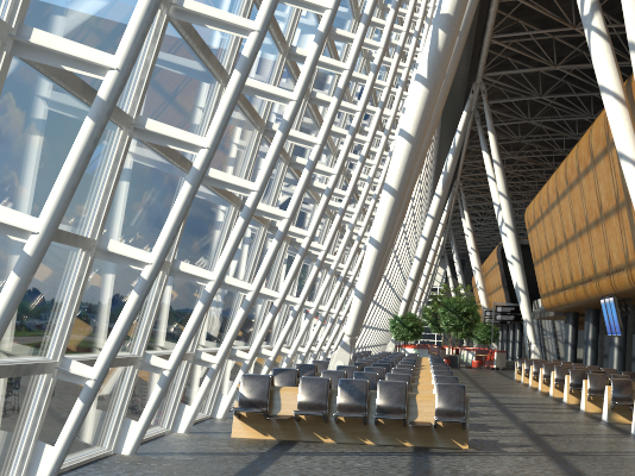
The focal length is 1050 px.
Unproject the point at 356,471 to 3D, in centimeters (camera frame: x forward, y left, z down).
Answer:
(1124, -41, 253)

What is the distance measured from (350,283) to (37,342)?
19.4m

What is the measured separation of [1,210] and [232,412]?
1233cm

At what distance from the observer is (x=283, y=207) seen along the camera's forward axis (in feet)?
62.1

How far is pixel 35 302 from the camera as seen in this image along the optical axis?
8.73 m

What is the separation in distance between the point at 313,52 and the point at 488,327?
52.5m

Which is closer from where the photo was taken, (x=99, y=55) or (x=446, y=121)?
(x=99, y=55)

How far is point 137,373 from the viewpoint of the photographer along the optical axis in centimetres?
1212

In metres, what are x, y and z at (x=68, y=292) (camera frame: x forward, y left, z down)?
(9.42, 2.16, 0.48)

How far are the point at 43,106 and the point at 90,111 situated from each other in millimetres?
1190

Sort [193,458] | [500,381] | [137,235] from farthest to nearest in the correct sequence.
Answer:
[500,381], [193,458], [137,235]

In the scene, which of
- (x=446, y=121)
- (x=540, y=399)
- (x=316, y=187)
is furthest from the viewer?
(x=446, y=121)

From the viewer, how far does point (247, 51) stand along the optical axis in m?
9.50

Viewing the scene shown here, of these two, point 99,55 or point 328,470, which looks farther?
point 328,470

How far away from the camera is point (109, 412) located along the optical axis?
11.8 m

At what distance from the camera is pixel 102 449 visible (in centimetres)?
1194

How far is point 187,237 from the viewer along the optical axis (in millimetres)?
12884

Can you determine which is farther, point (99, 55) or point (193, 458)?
point (193, 458)

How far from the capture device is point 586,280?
117 feet

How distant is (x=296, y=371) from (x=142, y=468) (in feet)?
22.2

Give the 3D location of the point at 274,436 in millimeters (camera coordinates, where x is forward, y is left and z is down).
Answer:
(14335, 595, 2714)

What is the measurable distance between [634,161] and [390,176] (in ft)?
19.9

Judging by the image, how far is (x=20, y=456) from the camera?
9377 millimetres
